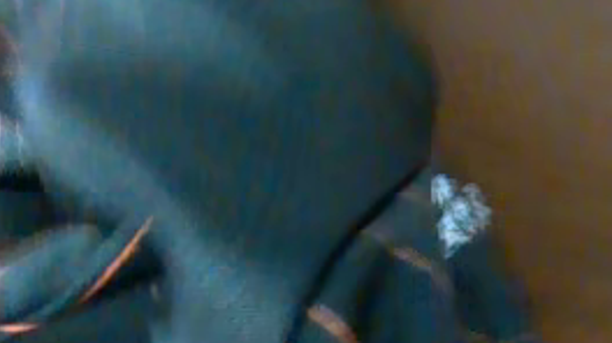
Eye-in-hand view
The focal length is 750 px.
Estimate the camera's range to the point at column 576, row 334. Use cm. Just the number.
22.3
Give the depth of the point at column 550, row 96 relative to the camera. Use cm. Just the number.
22.3
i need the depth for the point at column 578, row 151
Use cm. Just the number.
22.0
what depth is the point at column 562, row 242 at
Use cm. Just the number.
22.3
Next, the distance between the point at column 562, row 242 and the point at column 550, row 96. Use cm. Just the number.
4.5
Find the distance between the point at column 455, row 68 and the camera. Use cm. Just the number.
23.6
